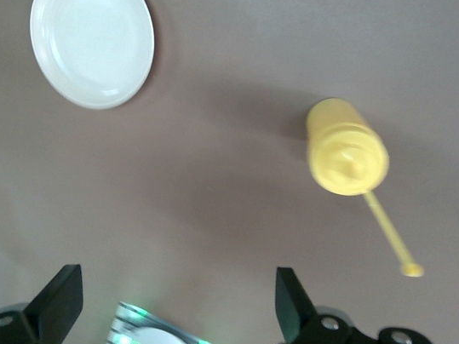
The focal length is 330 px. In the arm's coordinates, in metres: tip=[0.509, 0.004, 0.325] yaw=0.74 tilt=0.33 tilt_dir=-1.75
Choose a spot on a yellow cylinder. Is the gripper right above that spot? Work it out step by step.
Yellow cylinder: pixel (348, 158)
Spot straight below the gripper: (255, 125)
Offset right in the image ≈ 0.097 m
Offset up in the image ≈ 0.016 m (measured in the arm's xy plane; from this camera angle, the point appears below the landing spot)
Image right, in the arm's axes = (cos(yaw), sin(yaw)) = (cos(0.74), sin(0.74)) = (0.738, 0.674)
Image up, in the arm's axes = (-sin(yaw), cos(yaw)) = (-0.674, 0.738)
Move = offset right × image right + offset up × image up = 0.097 × (0.738, 0.674) + 0.016 × (-0.674, 0.738) = (0.061, 0.077) m
Target = tip + move = (0.509, 0.004) + (0.061, 0.077) = (0.570, 0.081) m
Length of the move = √(0.061² + 0.077²) = 0.098 m
Lined up (within 0.02 m)? 0.098 ≥ 0.02, so no
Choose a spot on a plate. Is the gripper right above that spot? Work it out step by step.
Plate: pixel (91, 24)
Spot straight below the gripper: (255, 125)
Offset right in the image ≈ -0.242 m
Offset up in the image ≈ 0.140 m
Image right, in the arm's axes = (cos(yaw), sin(yaw)) = (cos(0.74), sin(0.74)) = (0.738, 0.674)
Image up, in the arm's axes = (-sin(yaw), cos(yaw)) = (-0.674, 0.738)
Move = offset right × image right + offset up × image up = -0.242 × (0.738, 0.674) + 0.140 × (-0.674, 0.738) = (-0.273, -0.060) m
Target = tip + move = (0.509, 0.004) + (-0.273, -0.060) = (0.236, -0.056) m
Length of the move = √((-0.273)² + (-0.060)²) = 0.280 m
Lined up (within 0.02 m)? 0.280 ≥ 0.02, so no
